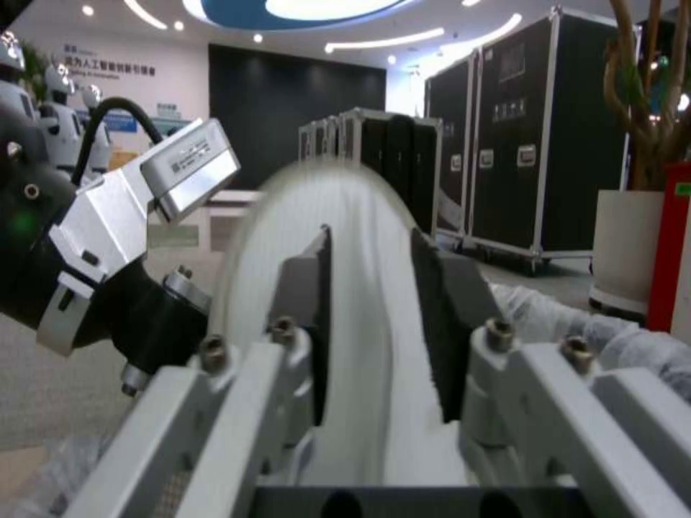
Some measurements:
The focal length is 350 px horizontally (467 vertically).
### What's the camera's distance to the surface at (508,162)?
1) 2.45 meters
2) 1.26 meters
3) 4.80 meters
1

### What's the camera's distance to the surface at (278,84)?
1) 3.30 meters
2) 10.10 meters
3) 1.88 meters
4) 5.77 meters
4

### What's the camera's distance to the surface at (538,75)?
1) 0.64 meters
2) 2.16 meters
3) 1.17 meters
2

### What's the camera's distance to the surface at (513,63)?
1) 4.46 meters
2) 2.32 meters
2

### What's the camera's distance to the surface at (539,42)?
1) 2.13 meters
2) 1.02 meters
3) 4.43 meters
1

